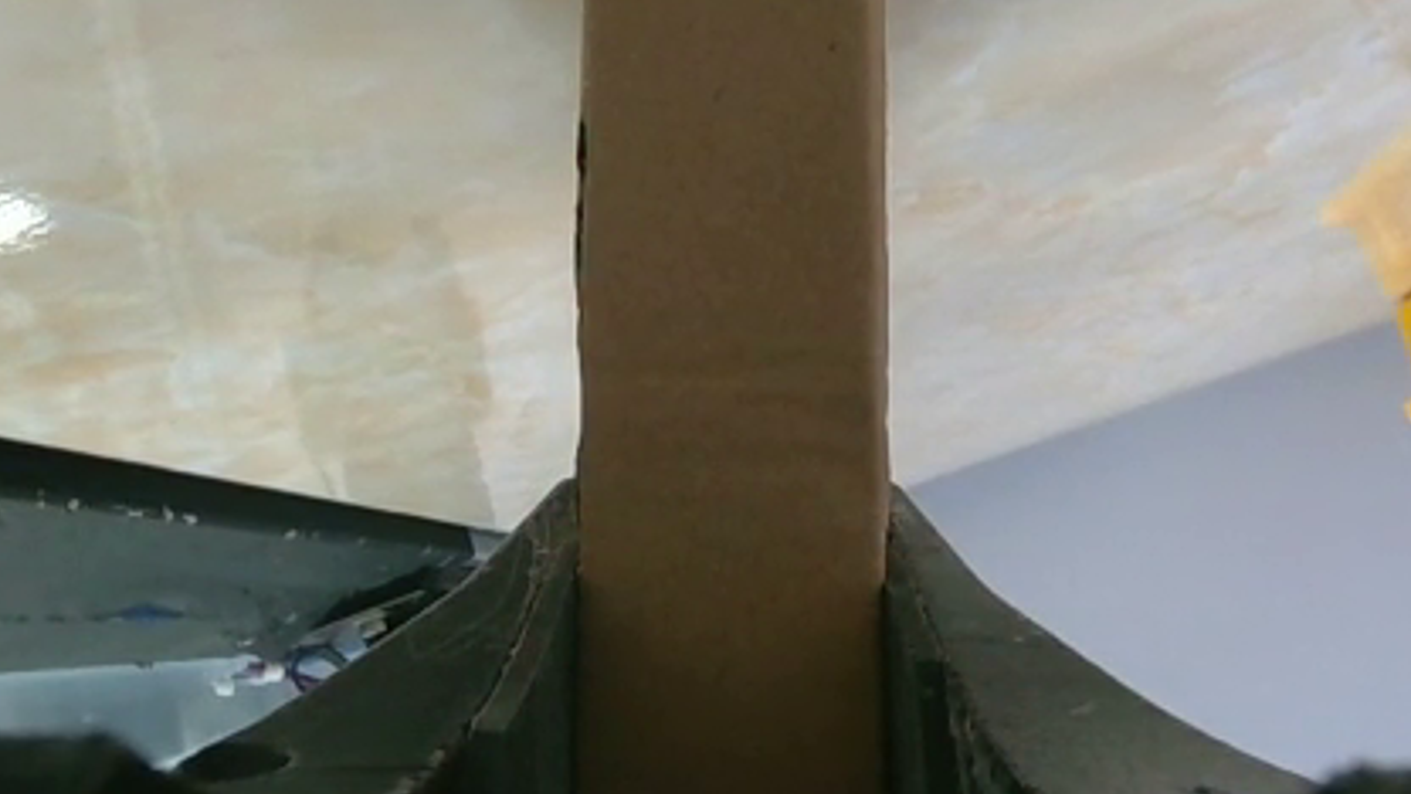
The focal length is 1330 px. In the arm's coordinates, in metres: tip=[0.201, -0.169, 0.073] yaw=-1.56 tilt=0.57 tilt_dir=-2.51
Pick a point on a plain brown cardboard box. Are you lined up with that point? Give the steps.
Plain brown cardboard box: pixel (730, 266)
Spot straight below the gripper: (554, 31)
Gap right in the image ≈ 0.005 m
Gap up in the image ≈ 0.040 m, ignoring height (the point only appears below the landing spot because of the viewpoint)
Image right, in the arm's axes = (cos(yaw), sin(yaw)) = (cos(-1.56), sin(-1.56)) = (0.011, -1.000)
Image up, in the arm's axes = (-sin(yaw), cos(yaw)) = (1.000, 0.011)
Move = gap right · image right + gap up · image up = 0.005 · (0.011, -1.000) + 0.040 · (1.000, 0.011) = (0.040, -0.005) m
Goal = tip + move = (0.201, -0.169) + (0.040, -0.005) = (0.241, -0.174) m
Length of the move = √(0.040² + (-0.005)²) = 0.040 m
Lined up (within 0.02 m)? 0.040 ≥ 0.02, so no
